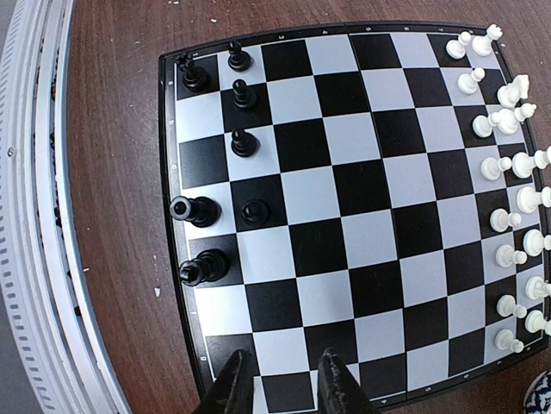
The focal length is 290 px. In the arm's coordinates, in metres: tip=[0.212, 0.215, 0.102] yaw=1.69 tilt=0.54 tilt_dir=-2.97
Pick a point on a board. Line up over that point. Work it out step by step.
Board: pixel (370, 263)
Going straight down, the gripper lands at: (289, 311)
Gap right in the image ~ 0.050 m
Gap up in the image ~ 0.028 m
Image right, in the arm's axes = (cos(yaw), sin(yaw)) = (cos(1.69), sin(1.69)) = (-0.119, 0.993)
Image up, in the arm's axes = (-sin(yaw), cos(yaw)) = (-0.993, -0.119)
Move = gap right * image right + gap up * image up = 0.050 * (-0.119, 0.993) + 0.028 * (-0.993, -0.119) = (-0.034, 0.046) m
Target = tip + move = (0.212, 0.215) + (-0.034, 0.046) = (0.178, 0.261) m
Distance to move = sqrt((-0.034)**2 + 0.046**2) = 0.057 m
Lined up before moving (within 0.02 m)? 0.057 >= 0.02, so no
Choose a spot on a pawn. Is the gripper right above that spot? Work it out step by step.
Pawn: pixel (467, 81)
Going straight down, the gripper lands at: (289, 311)
Gap right in the image ~ 0.134 m
Gap up in the image ~ 0.149 m
Image right, in the arm's axes = (cos(yaw), sin(yaw)) = (cos(1.69), sin(1.69)) = (-0.119, 0.993)
Image up, in the arm's axes = (-sin(yaw), cos(yaw)) = (-0.993, -0.119)
Move = gap right * image right + gap up * image up = 0.134 * (-0.119, 0.993) + 0.149 * (-0.993, -0.119) = (-0.164, 0.115) m
Target = tip + move = (0.212, 0.215) + (-0.164, 0.115) = (0.048, 0.330) m
Distance to move = sqrt((-0.164)**2 + 0.115**2) = 0.200 m
Lined up (within 0.02 m)? 0.200 >= 0.02, so no
